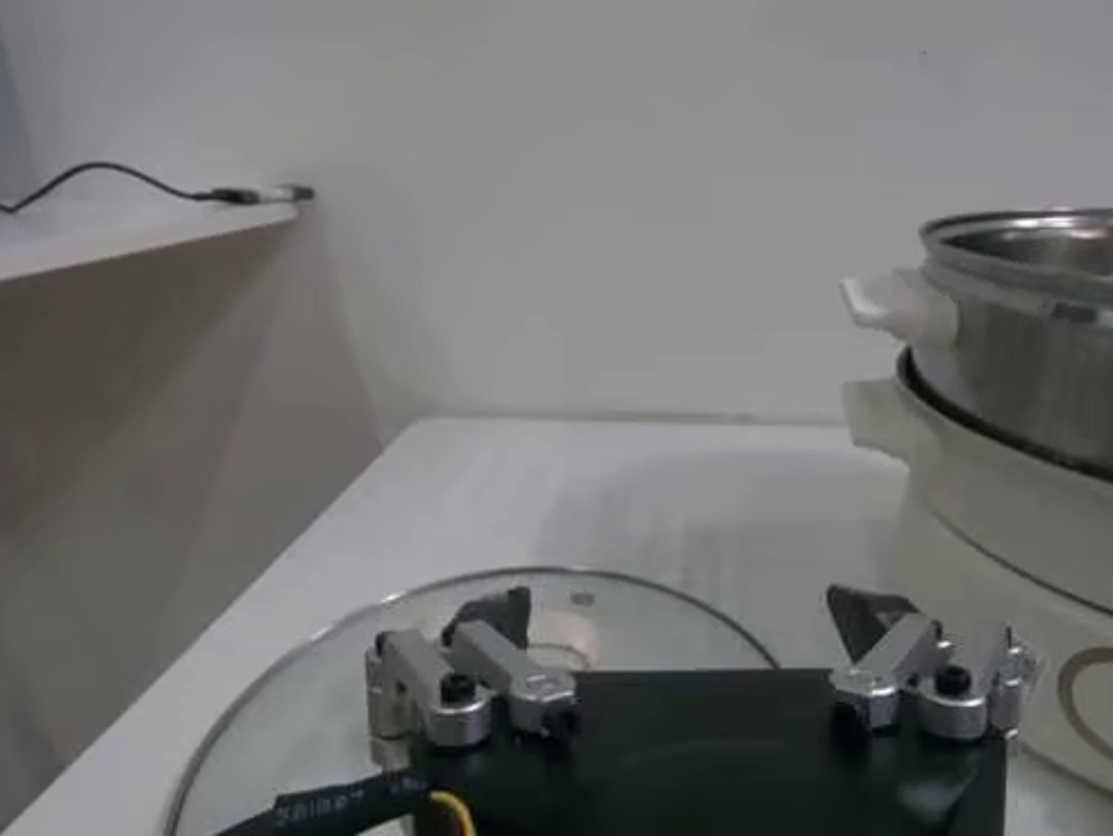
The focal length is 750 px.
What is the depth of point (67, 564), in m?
0.869
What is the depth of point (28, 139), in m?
0.691
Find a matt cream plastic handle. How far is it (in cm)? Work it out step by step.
Pixel: (896, 303)
Endpoints: (850, 308), (955, 308)
Apparent size = 955 - 850 = 105 px
Physical size ~ 4.5 cm
Distance from the camera = focal length * physical size / apparent size = 750 * 4.5 / 105 = 32.1 cm
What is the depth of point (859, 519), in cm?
54.8
